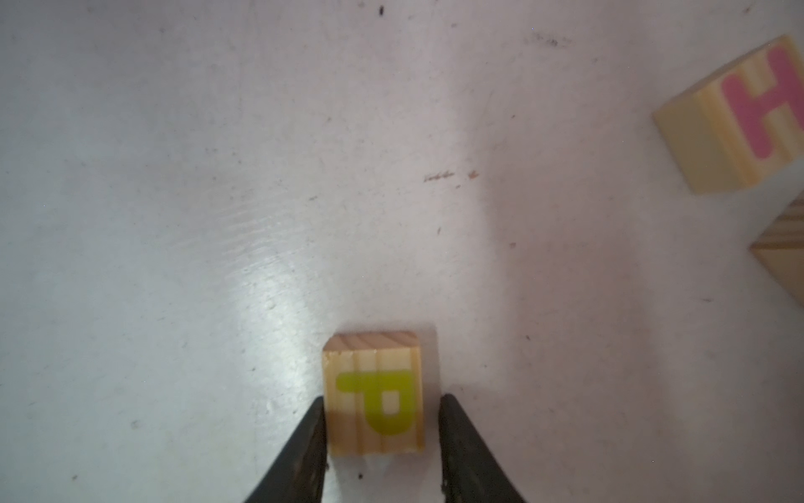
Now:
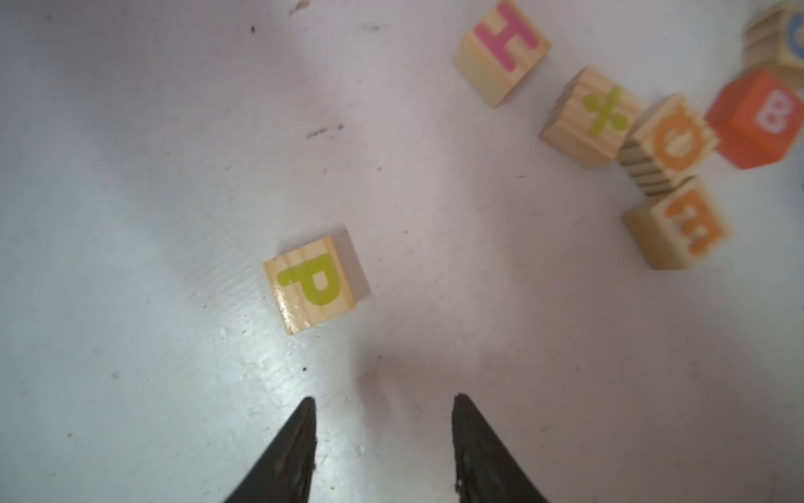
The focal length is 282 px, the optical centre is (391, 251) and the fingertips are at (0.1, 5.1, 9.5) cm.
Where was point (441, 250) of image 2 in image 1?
[571, 372]
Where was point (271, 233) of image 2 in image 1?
[353, 297]
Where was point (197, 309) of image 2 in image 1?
[244, 370]
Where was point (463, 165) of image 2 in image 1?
[629, 265]
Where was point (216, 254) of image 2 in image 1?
[278, 307]
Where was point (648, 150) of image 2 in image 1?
out of view
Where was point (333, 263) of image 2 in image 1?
[415, 383]
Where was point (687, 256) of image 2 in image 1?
out of view
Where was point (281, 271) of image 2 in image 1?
[344, 372]
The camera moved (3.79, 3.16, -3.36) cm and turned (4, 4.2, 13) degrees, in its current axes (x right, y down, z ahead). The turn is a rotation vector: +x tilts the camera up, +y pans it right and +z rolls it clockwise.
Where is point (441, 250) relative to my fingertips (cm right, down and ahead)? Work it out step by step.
Match in image 1: (571, 372)
Lens distortion: small
Without the rotation = (571, 372) rotated by (-4, -4.2, -13) degrees = (572, 348)
Disparity in x = 572 - 441 = 131 px
Pixels from centre = 572 - 391 = 181 px
Depth = (focal length * move right - pixels from centre * move ahead) / disparity = (282 * 3.79 - 181 * (-3.36)) / 131 = (1068.78 - (-608.16)) / 131 = 1676.94 / 131 = 12.8 cm
Right of the camera = (x - centre x) * depth / focal length = (441 - 391) * 12.8 / 282 = 2.3 cm
Down from the camera = (y - centre y) * depth / focal length = (250 - 251) * 12.8 / 282 = 0.0 cm
From the fingertips = (right, down, depth) - fingertips = (2.3, 0.0, 12.8) - (0.1, 5.1, 9.5) = (2.2, -5.1, 3.3) cm
Would closing now pinch that exact spot? no
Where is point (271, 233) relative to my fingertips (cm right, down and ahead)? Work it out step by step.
Match in image 1: (353, 297)
Lens distortion: small
Without the rotation = (353, 297) rotated by (-4, -4.2, -13) degrees = (345, 328)
Disparity in y = 328 - 233 = 95 px
Pixels from centre = 328 - 251 = 77 px
Depth = (focal length * move down - pixels from centre * move ahead) / disparity = (282 * 3.16 - 77 * (-3.36)) / 95 = (891.12 - (-258.72)) / 95 = 1149.84 / 95 = 12.1 cm
Right of the camera = (x - centre x) * depth / focal length = (271 - 391) * 12.1 / 282 = -5.1 cm
Down from the camera = (y - centre y) * depth / focal length = (233 - 251) * 12.1 / 282 = -0.8 cm
From the fingertips = (right, down, depth) - fingertips = (-5.1, -0.8, 12.1) - (0.1, 5.1, 9.5) = (-5.2, -5.9, 2.6) cm
Would closing now pinch that exact spot? no
